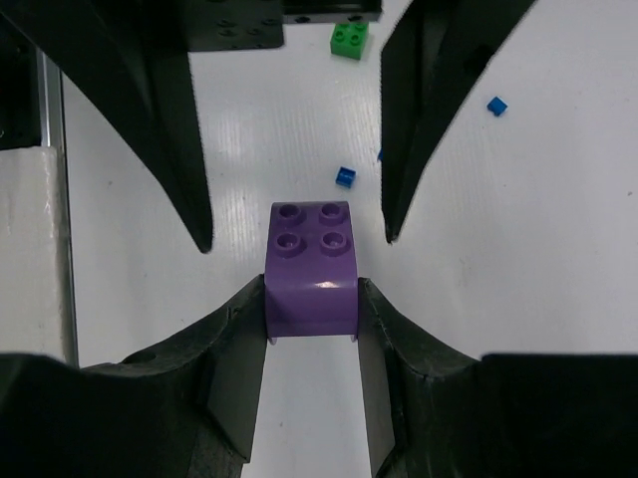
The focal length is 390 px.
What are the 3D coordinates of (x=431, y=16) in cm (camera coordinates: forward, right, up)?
(10.1, 2.7, 5.7)

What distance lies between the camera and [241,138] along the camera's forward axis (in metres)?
0.398

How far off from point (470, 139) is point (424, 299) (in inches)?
6.35

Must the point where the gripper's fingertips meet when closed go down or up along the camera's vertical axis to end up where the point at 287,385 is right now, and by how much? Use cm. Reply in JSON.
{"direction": "down", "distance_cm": 12.2}

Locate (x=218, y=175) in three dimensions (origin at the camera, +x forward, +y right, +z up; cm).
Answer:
(39.5, -10.9, 6.2)

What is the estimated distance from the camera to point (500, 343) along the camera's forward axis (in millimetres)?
359

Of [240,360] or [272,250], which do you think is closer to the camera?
[240,360]

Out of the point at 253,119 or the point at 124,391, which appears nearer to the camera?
the point at 124,391

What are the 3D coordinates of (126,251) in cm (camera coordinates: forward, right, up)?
(39.4, -20.3, -1.5)

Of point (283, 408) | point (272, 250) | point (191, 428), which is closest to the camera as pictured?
point (191, 428)

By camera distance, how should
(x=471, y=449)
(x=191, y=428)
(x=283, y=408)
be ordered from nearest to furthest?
(x=471, y=449)
(x=191, y=428)
(x=283, y=408)

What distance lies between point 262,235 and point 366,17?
0.270m

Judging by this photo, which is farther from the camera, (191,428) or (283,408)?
(283,408)

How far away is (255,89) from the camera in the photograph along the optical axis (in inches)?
15.84

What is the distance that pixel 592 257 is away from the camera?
36.1 centimetres

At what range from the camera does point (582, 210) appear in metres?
0.366

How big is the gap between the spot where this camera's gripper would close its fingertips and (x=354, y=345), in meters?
0.236

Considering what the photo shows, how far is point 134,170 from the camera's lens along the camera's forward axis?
40.2cm

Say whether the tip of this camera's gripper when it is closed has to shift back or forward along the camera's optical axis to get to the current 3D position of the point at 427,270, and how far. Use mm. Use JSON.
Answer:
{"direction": "forward", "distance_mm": 221}

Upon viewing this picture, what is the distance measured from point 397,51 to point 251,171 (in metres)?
0.279

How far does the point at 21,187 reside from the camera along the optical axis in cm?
40.4

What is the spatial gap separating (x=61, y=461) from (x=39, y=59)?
0.517 m

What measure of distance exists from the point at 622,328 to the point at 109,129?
539 mm

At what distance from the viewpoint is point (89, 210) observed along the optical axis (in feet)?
1.316

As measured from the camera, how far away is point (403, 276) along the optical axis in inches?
14.62

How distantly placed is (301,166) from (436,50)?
0.973 ft

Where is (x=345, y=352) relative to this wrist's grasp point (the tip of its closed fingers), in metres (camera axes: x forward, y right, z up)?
(0.219, 0.023, -0.090)
